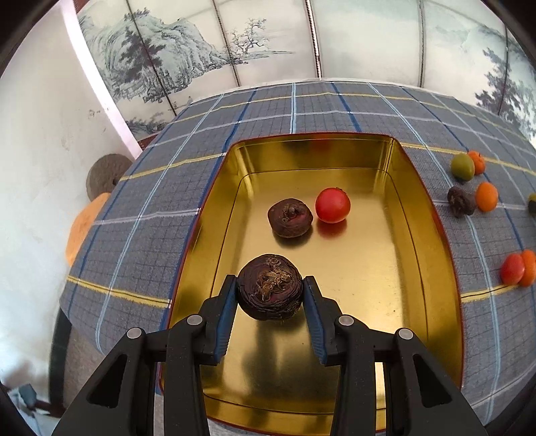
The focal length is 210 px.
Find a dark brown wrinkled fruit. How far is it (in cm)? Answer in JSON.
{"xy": [270, 291], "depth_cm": 10.6}
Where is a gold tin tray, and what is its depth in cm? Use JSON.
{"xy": [419, 188], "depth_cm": 13.3}
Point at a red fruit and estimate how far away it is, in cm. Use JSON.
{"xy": [332, 205], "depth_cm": 16.3}
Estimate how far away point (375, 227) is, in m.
0.171
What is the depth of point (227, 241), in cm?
19.2
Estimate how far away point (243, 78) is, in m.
0.908
